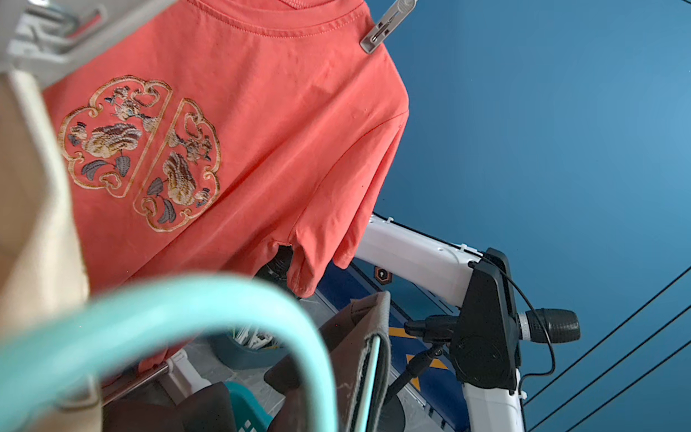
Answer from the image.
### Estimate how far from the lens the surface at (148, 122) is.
0.330 metres

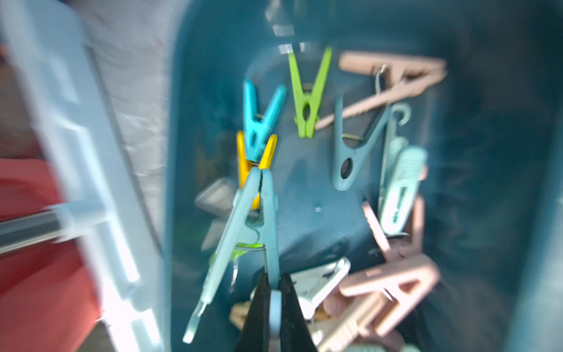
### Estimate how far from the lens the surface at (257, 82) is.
0.150 metres

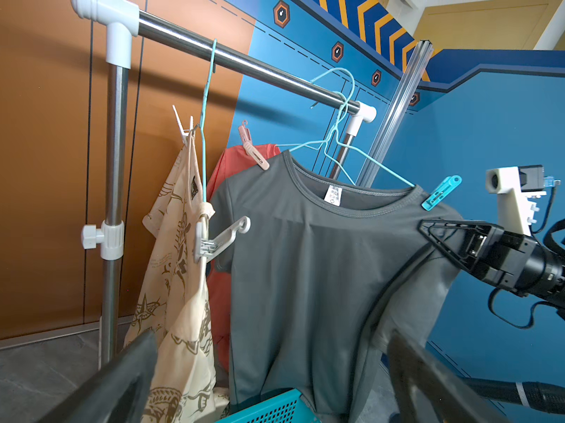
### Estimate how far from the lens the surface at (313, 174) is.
0.392 metres

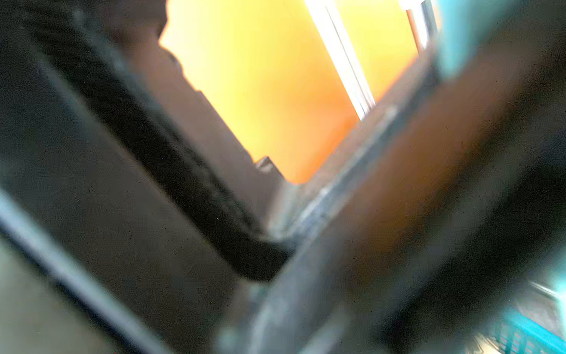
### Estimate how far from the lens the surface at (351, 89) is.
0.783 metres

